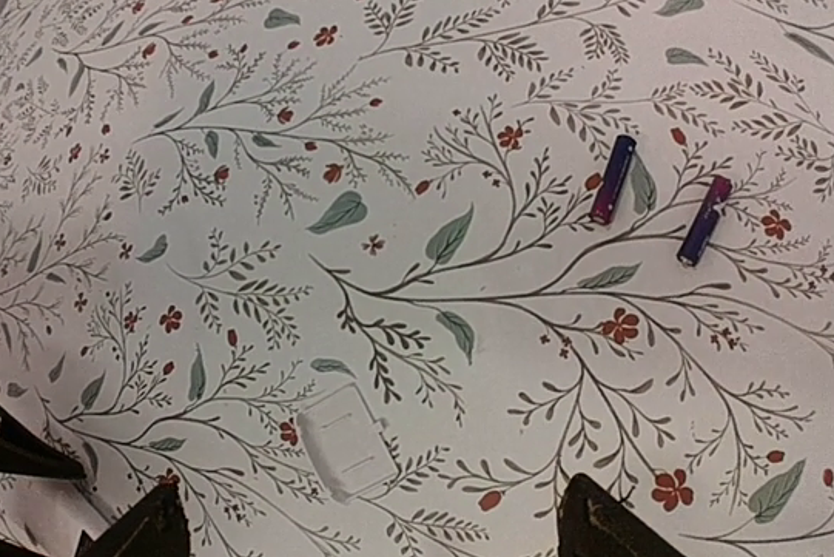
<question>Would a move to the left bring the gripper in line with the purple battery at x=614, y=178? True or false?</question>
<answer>false</answer>
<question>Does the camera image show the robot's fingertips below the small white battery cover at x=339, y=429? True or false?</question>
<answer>True.</answer>
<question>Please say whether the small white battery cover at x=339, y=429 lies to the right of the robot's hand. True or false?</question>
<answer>false</answer>
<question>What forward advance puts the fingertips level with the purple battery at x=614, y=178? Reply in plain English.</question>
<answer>Roughly 5.8 inches.</answer>
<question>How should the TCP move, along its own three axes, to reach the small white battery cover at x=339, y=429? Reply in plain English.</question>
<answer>The gripper should go 0.5 inches left, 3.7 inches down and 4.5 inches forward.</answer>
